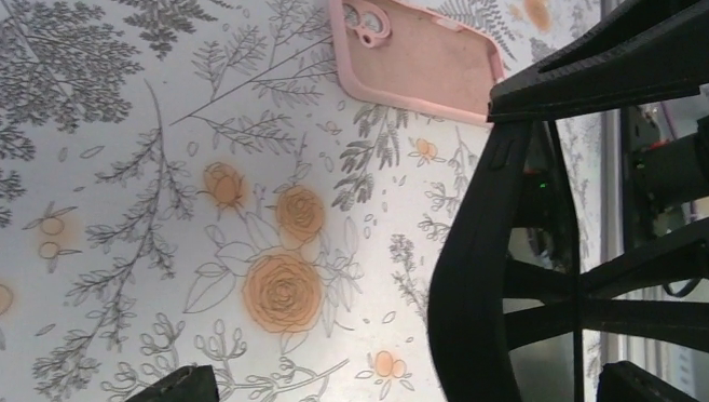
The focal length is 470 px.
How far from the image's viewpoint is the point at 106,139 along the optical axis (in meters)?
0.20

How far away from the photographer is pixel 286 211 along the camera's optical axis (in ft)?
0.77

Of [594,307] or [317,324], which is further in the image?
[317,324]

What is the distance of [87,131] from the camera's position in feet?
0.64

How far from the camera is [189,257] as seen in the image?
0.663 ft

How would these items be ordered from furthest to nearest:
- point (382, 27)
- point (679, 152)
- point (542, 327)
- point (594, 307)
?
point (679, 152) → point (382, 27) → point (594, 307) → point (542, 327)

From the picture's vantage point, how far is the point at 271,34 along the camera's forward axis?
0.857 ft

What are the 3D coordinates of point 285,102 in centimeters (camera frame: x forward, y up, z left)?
(25.3, 5.2, 3.6)

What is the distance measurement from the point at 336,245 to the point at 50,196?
12.2 cm

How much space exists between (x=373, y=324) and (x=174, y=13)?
18.1cm

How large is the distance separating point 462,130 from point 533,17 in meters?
0.20

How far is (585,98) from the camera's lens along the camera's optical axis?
11.4cm

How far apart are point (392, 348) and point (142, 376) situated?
11.9 cm

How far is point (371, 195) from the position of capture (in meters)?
0.27

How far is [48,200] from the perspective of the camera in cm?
18.1

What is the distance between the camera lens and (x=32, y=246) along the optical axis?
17.4 cm

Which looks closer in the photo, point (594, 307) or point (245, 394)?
point (594, 307)

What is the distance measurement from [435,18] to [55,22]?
231 mm

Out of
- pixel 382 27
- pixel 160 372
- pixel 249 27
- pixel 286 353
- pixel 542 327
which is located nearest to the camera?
pixel 542 327

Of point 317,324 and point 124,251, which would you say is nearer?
point 124,251

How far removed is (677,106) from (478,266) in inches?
25.17

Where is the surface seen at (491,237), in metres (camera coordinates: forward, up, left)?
(0.086, -0.007, -0.026)

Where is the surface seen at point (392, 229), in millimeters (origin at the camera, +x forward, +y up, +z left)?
(267, -17, -22)
